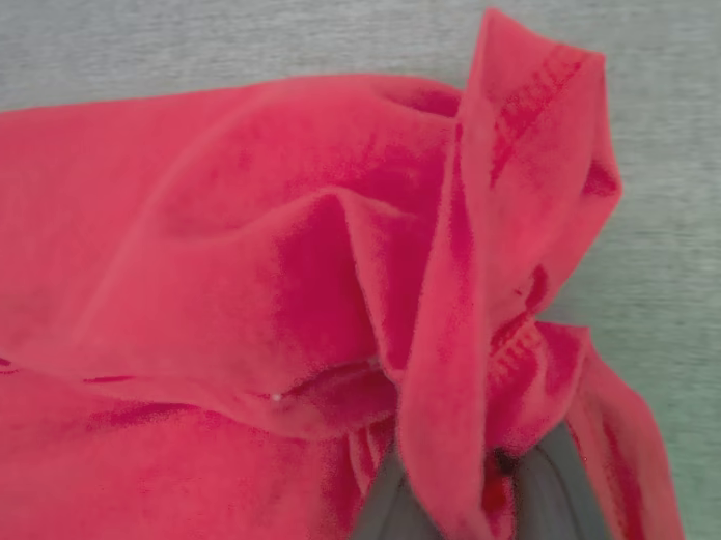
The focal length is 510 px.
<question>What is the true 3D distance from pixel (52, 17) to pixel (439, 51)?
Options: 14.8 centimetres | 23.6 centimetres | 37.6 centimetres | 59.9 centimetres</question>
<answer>14.8 centimetres</answer>
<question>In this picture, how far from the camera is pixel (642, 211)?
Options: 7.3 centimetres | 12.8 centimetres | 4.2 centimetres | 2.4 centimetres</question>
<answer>12.8 centimetres</answer>
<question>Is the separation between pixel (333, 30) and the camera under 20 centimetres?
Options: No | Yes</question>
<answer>Yes</answer>
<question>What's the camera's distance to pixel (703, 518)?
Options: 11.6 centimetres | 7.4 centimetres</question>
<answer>11.6 centimetres</answer>
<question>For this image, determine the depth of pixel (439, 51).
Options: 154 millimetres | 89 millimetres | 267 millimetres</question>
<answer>154 millimetres</answer>
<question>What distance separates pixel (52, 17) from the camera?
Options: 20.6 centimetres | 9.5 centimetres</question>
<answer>20.6 centimetres</answer>
